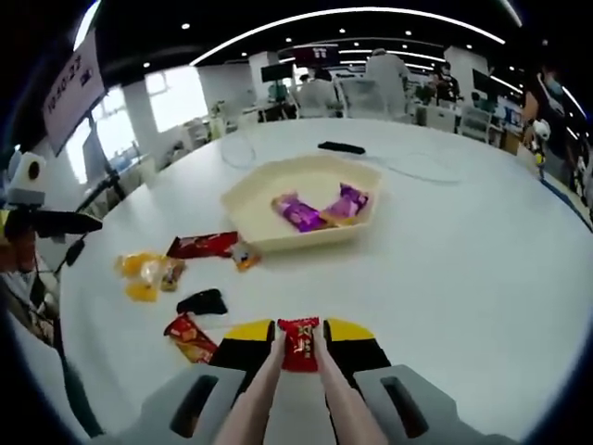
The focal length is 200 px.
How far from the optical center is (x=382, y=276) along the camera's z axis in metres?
0.162

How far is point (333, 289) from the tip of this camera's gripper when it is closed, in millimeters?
38

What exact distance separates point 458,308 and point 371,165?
0.967 ft

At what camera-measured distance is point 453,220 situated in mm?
199

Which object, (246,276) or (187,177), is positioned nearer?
(246,276)

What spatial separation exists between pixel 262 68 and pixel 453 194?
4.032 m

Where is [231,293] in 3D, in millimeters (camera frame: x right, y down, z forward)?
(-65, 60, 171)

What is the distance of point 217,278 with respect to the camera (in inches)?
7.34

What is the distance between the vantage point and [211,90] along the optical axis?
12.669ft

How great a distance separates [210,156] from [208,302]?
0.578 metres

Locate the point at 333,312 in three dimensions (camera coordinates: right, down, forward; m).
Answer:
(0.026, 0.065, 0.144)

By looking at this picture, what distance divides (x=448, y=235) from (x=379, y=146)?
322 millimetres

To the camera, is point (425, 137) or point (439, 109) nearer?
point (425, 137)

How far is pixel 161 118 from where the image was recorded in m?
3.177

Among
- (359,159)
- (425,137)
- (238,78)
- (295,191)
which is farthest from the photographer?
(238,78)

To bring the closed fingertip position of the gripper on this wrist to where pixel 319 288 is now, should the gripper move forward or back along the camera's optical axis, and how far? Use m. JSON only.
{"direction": "forward", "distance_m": 0.037}

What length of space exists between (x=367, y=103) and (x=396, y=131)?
3.546 feet

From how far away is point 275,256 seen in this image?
0.201 metres

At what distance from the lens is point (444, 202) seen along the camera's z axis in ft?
0.754

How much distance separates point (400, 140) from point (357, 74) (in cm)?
533.1

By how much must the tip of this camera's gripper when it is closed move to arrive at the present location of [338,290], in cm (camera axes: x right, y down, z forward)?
(2.2, -0.4, 3.2)

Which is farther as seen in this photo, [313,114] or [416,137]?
[313,114]

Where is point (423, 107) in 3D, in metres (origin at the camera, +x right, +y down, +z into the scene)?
(1.544, -1.534, 1.721)

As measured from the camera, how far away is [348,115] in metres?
1.549

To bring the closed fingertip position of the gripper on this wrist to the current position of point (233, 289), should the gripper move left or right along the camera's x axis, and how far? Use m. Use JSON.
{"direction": "left", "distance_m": 0.074}

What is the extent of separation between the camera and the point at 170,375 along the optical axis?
10.5cm

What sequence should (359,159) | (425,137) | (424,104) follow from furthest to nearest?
(424,104)
(425,137)
(359,159)
